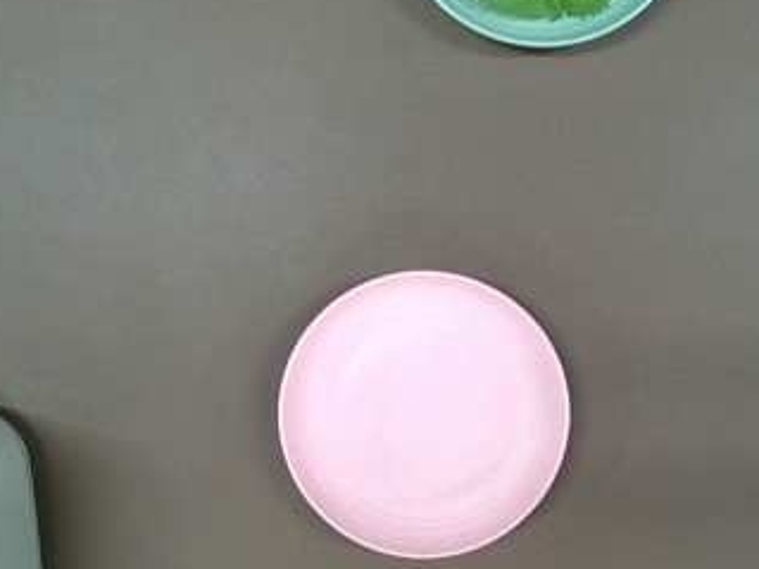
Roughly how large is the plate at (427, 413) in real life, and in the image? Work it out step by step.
True size ≈ 20.1 cm
Opposite edges: (322, 516), (526, 312)
Size in pixels = √((526 − 322)² + (516 − 312)²) = 288 px
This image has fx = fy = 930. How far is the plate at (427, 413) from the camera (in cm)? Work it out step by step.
Distance = focal length × true size ÷ size in pixels = 930 × 20.1 ÷ 288 = 64.9 cm
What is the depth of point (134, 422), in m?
0.662
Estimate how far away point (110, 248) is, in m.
0.641
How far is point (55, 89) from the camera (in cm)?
62.3
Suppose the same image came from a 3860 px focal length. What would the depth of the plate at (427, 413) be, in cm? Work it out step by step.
Distance = focal length × true size ÷ size in pixels = 3860 × 20.1 ÷ 288 = 269.4 cm
